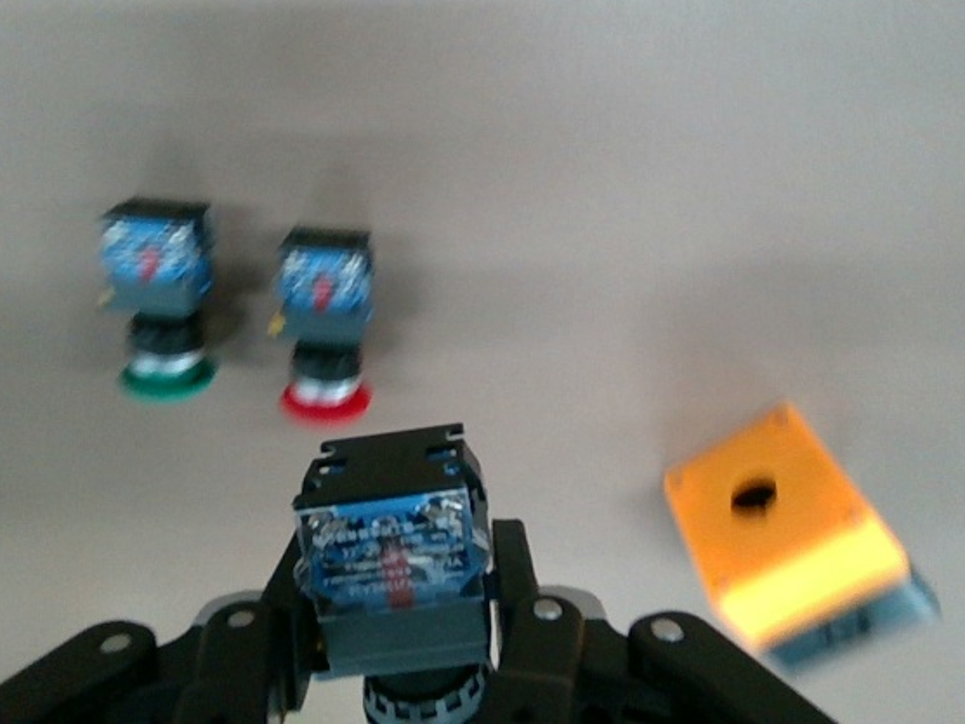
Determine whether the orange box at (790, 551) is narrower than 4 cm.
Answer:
No.
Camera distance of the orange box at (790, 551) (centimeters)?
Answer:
26.7 cm.
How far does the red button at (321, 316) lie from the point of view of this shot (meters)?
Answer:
0.270 m.
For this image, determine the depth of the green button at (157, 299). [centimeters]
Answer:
26.7 cm.
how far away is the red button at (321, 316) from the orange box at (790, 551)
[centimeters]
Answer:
21.0 cm.
